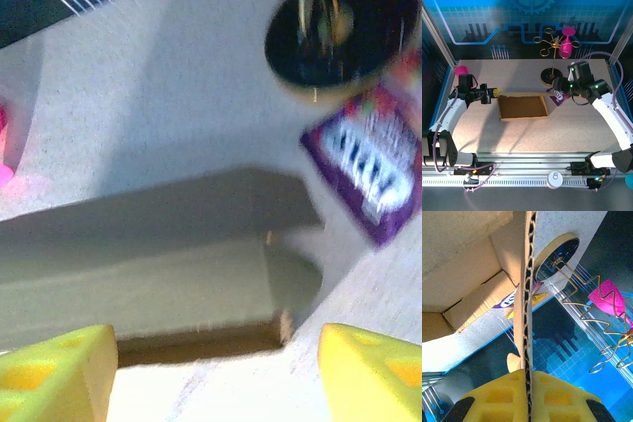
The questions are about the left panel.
### Tell me if the tool tip is pointed at the paper box at <123, 263> with no more than 3 cm of miss. (Y/N)
N

### Along the gripper's pointing direction, would the paper box at <123, 263> lie beyond a 20 cm advance? (Y/N)
N

